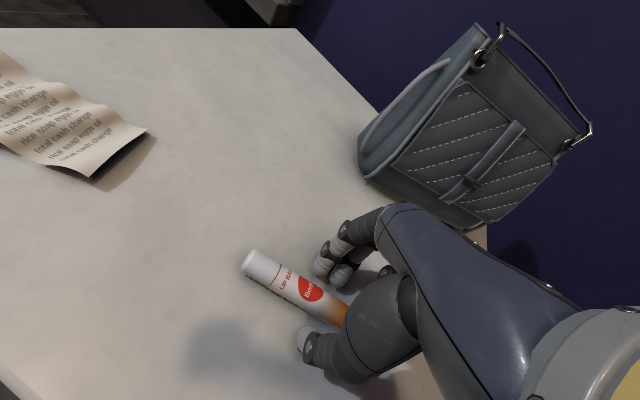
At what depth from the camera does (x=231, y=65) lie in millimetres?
285

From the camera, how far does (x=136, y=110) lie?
19.2 centimetres

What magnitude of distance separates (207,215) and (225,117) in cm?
10.9

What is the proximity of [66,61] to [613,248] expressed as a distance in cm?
80.5

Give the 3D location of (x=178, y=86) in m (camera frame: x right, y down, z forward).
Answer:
(-0.131, -0.105, 0.227)

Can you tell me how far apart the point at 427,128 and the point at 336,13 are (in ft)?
1.24

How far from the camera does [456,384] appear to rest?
6.4 centimetres

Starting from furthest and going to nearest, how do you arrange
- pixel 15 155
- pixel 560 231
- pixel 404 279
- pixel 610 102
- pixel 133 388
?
pixel 560 231, pixel 610 102, pixel 15 155, pixel 133 388, pixel 404 279

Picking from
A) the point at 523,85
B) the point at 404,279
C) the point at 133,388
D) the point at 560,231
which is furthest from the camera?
the point at 560,231

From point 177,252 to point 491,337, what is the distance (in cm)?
16.5

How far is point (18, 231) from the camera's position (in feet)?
0.41

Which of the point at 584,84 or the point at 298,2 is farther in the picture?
the point at 298,2

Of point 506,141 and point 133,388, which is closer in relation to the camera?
point 133,388

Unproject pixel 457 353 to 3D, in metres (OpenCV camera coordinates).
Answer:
(0.036, 0.040, 0.064)

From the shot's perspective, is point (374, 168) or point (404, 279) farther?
point (374, 168)

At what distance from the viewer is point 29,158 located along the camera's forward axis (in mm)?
141

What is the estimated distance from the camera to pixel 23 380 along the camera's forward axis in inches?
4.05

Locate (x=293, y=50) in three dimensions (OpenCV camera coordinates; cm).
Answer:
(-4.2, -23.6, 38.8)

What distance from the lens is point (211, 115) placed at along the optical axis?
9.07 inches

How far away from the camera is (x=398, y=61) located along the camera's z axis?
46.9 centimetres

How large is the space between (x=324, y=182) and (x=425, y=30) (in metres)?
0.36

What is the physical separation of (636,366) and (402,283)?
57mm

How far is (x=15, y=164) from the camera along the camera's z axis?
0.14 m
